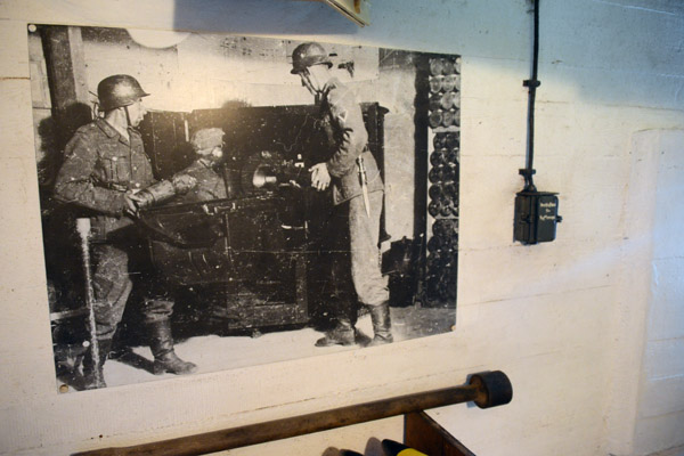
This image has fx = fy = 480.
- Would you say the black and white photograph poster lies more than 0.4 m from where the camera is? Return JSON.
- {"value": true}
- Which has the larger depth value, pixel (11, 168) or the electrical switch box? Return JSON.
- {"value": "electrical switch box"}
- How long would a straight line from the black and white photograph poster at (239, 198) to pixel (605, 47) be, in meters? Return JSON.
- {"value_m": 1.130}
